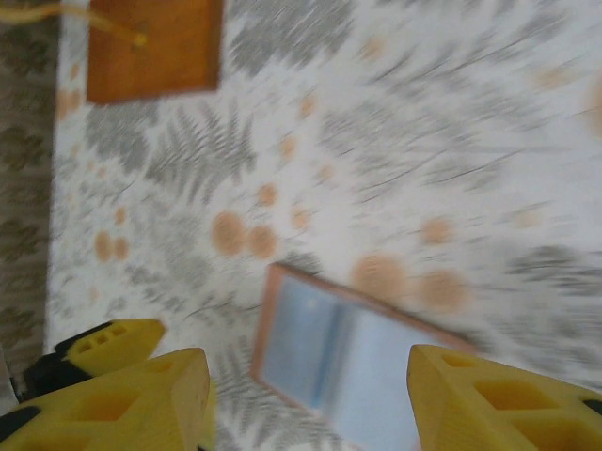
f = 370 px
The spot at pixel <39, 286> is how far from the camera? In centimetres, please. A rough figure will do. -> 60 cm.
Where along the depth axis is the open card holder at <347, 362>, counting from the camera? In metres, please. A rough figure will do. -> 0.26 m.
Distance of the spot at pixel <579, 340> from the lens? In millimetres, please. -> 192 mm.
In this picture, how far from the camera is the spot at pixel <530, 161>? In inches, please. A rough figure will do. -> 8 in.
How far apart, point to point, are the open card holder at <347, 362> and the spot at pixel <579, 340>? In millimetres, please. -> 136 mm.
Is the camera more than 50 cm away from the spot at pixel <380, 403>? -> No.
